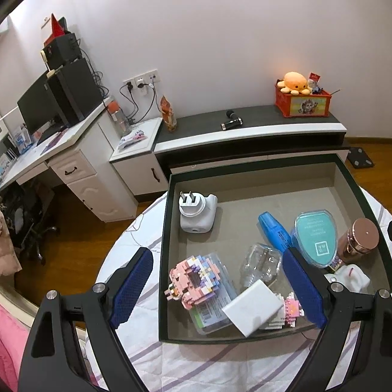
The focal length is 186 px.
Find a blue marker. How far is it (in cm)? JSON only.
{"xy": [275, 231], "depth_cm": 23.4}
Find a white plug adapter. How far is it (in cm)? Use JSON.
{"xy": [196, 211], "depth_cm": 24.1}
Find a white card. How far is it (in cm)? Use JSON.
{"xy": [252, 308], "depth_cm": 15.1}
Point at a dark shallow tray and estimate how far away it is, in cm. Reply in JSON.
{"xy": [163, 256], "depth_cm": 20.4}
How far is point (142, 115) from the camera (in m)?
1.144
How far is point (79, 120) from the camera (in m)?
0.779
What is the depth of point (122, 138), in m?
1.090
